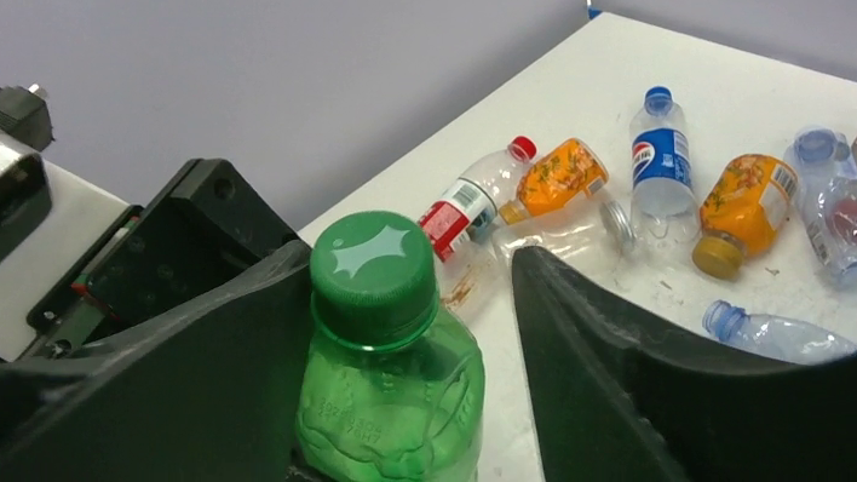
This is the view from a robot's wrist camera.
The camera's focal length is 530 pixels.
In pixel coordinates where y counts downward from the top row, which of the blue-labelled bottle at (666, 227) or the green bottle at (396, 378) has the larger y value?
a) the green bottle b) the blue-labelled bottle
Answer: a
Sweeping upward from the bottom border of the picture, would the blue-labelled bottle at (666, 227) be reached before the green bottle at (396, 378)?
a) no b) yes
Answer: a
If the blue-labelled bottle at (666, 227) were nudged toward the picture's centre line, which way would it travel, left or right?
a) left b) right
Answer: a
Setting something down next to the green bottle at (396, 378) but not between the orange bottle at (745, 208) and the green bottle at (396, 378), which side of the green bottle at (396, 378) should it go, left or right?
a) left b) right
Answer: a
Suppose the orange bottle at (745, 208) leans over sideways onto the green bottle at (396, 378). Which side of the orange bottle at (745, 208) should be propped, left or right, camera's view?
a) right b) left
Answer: b
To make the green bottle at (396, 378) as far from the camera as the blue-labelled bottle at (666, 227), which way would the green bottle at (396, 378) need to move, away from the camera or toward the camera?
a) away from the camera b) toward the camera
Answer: a
